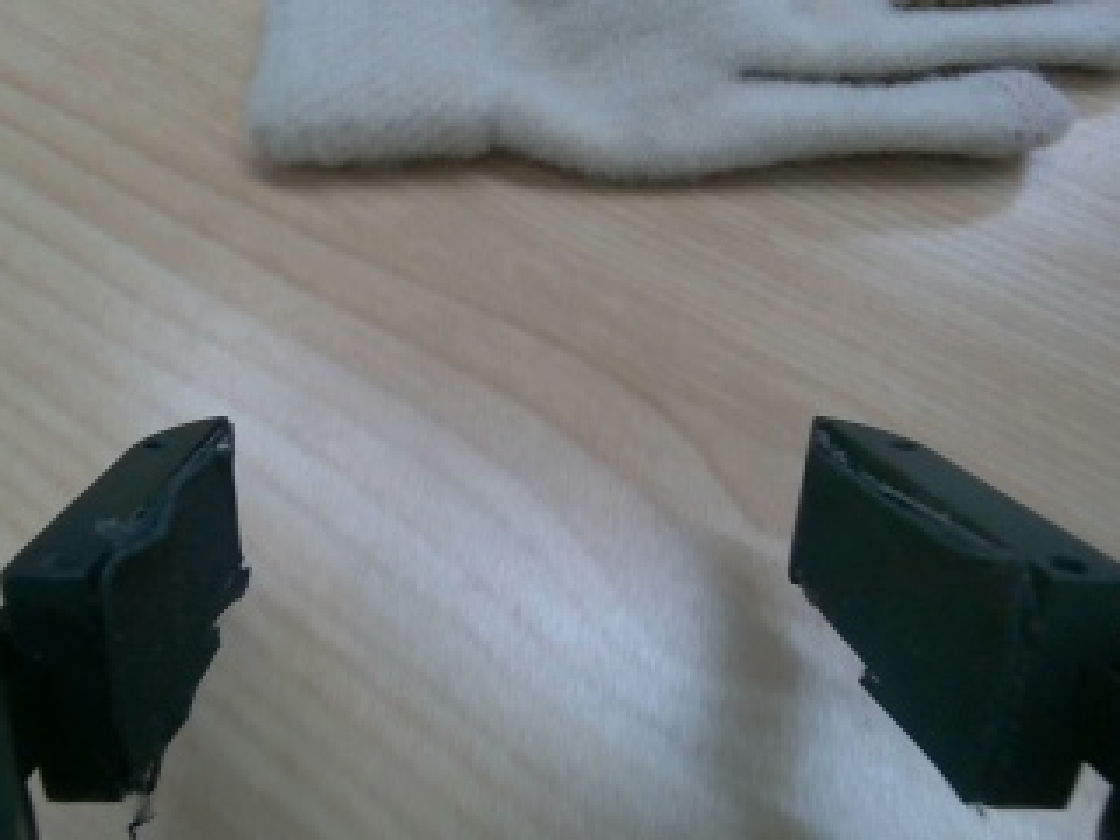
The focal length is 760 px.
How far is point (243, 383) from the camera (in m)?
0.14
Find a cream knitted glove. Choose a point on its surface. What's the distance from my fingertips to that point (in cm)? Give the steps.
Where the fingertips would meet: pixel (510, 463), depth ≈ 11.2 cm
Cream knitted glove: pixel (624, 89), depth ≈ 15.7 cm
Ahead = object depth − fingertip depth = 15.7 − 11.2 = 4.5 cm
Right of the fingertips ≈ 2.7 cm
Down from the fingertips ≈ -7.5 cm
Distance = √(ahead² + right² + down²) = √(4.5² + 2.7² + (-7.5)²) = 9.2 cm
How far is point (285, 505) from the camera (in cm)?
12.8
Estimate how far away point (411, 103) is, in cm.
15.5
